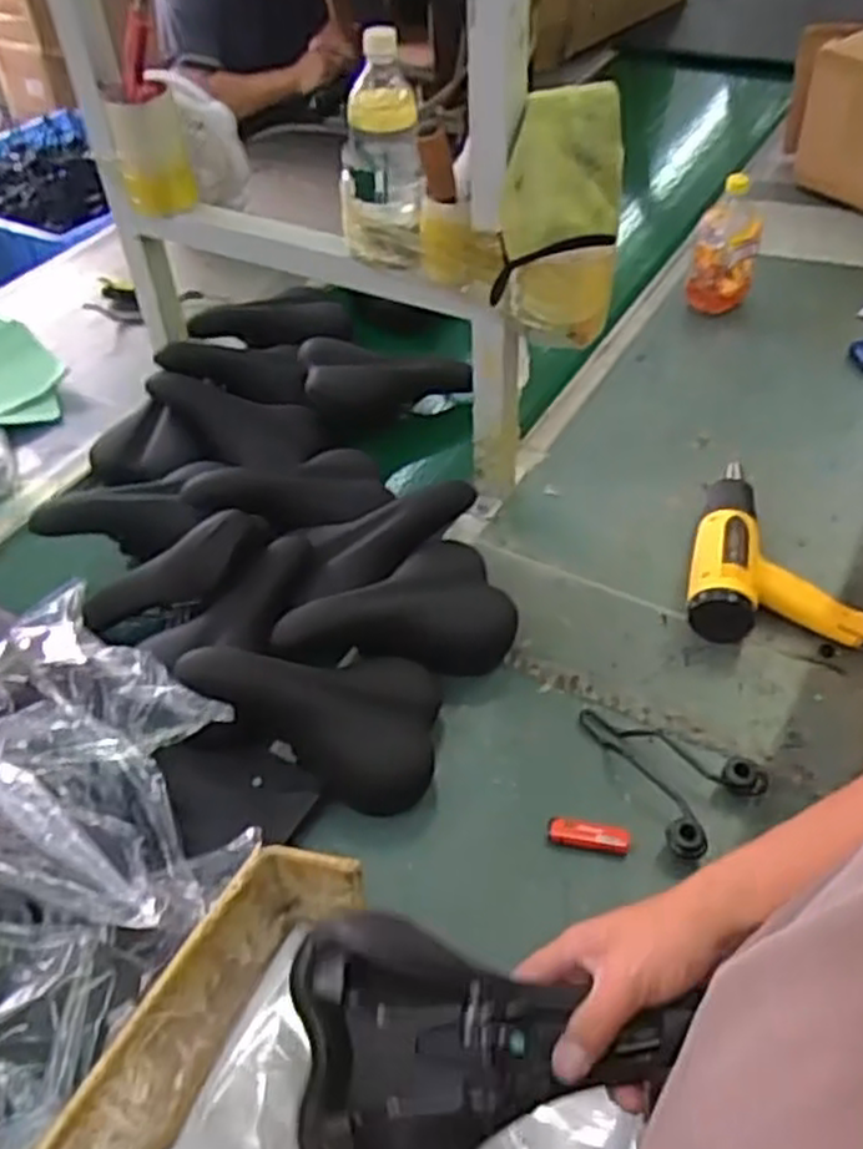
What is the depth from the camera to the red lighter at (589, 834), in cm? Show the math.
Edges: (547, 829), (631, 843)
Physical size parallel to the image plane ≈ 7.9 cm
Size in the image = √((631 - 547)² + (843 - 829)²) = 85 px
Focal length ≈ 920 px
Depth = focal length · physical size / size in the image = 920 · 7.9 / 85 = 85.5 cm
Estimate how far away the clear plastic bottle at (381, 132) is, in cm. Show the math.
Edges: (390, 26), (375, 263)
Physical size parallel to the image plane ≈ 24.6 cm
Size in the image = √((390 - 375)² + (263 - 26)²) = 237 px
Depth = focal length · physical size / size in the image = 920 · 24.6 / 237 = 95.5 cm
